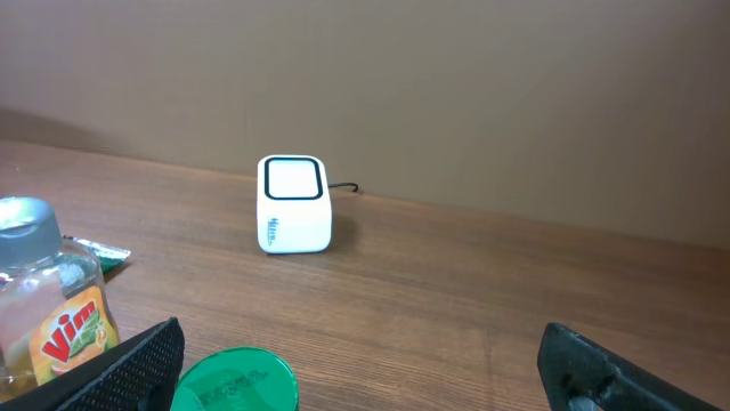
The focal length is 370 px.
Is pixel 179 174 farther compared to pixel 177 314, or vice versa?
pixel 179 174

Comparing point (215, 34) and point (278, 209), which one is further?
point (215, 34)

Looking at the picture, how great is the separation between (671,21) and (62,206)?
2.777 ft

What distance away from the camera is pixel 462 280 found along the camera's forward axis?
1.442 feet

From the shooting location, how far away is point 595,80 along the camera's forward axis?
508mm

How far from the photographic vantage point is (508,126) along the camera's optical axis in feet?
1.821

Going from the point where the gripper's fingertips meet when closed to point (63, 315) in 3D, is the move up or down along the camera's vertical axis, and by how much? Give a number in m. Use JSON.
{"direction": "down", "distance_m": 0.026}

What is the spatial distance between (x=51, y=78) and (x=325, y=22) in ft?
1.714

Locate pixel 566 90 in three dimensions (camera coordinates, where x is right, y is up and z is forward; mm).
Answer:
(290, 161, 521)

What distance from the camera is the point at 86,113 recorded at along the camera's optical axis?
0.680 metres

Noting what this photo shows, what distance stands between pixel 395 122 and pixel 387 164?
0.072 metres

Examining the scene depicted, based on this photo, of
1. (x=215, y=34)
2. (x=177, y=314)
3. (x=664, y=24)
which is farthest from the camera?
(x=215, y=34)

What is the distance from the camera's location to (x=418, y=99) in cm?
56.3

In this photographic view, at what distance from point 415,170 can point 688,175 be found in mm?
398

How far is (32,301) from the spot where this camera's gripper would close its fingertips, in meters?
0.199

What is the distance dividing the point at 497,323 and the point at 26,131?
2.980ft

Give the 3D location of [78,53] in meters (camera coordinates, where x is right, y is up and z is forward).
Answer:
(-0.489, 0.261, 0.632)

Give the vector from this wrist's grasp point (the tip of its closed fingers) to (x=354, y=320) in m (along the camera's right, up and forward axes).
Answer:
(-0.007, -0.079, 0.269)

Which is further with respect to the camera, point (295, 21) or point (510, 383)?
point (295, 21)

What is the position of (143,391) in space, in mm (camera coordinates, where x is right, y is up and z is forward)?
(-47, -40, 79)

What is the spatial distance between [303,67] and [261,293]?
0.358 meters

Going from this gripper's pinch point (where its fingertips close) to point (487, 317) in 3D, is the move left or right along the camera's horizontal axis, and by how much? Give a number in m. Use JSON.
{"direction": "right", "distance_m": 0.131}

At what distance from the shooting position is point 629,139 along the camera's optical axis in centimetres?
53.2

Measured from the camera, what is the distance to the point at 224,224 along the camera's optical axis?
507 mm

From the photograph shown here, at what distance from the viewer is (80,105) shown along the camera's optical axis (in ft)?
2.214

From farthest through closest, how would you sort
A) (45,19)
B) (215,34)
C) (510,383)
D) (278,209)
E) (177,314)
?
(45,19) > (215,34) > (278,209) > (177,314) > (510,383)

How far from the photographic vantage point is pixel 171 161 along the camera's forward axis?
2.265 feet
